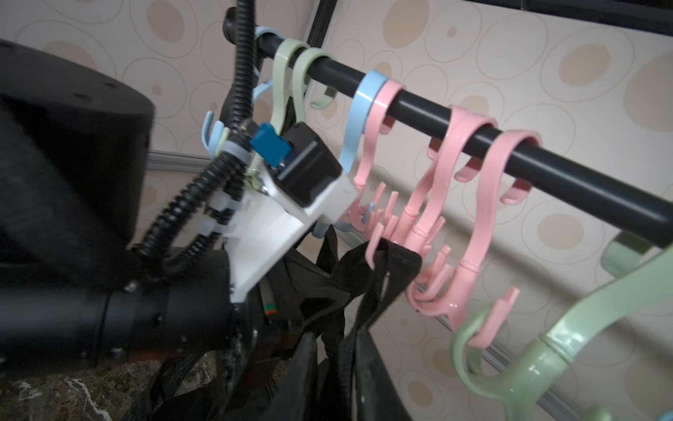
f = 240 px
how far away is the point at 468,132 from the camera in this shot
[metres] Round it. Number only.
0.13
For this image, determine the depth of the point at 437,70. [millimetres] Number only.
485
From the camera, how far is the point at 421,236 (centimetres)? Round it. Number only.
16
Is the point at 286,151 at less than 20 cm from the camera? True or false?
True
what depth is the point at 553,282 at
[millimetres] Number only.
409
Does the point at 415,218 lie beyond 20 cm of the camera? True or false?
False
